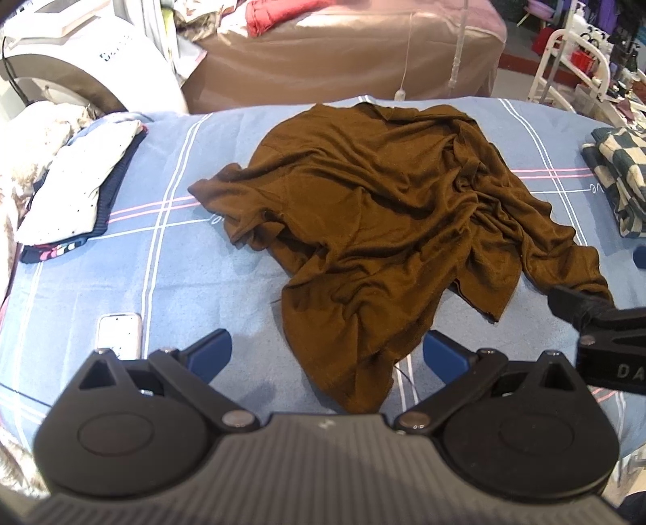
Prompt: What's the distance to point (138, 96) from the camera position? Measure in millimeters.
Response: approx. 646mm

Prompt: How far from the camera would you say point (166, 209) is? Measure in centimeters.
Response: approx. 40.2cm

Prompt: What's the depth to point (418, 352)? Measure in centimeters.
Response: approx. 31.0cm

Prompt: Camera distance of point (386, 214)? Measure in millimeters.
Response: approx. 387mm

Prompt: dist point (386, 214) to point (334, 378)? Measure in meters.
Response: approx. 0.221m

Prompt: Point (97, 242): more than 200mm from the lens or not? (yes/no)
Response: yes

